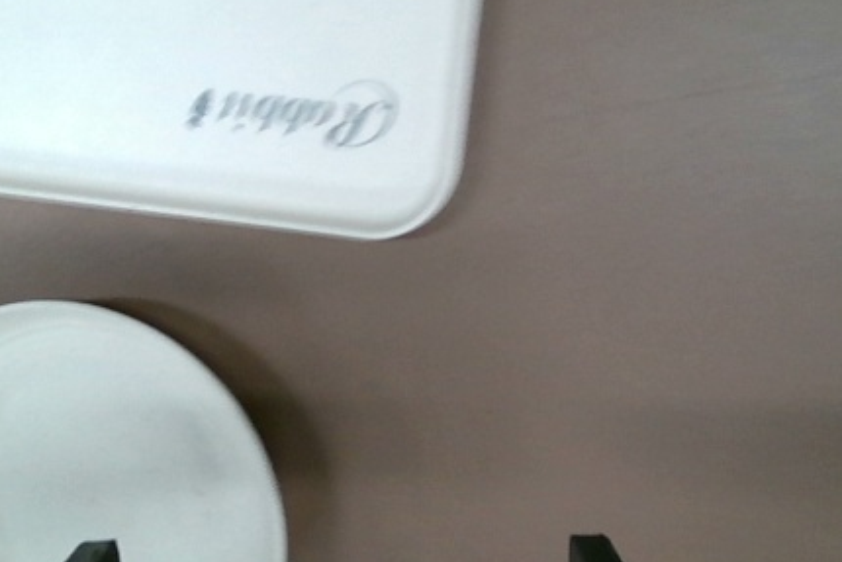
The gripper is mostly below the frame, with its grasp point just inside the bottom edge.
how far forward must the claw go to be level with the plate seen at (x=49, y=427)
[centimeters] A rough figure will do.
18 cm
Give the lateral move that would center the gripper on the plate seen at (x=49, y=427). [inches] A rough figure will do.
Left: 6 in
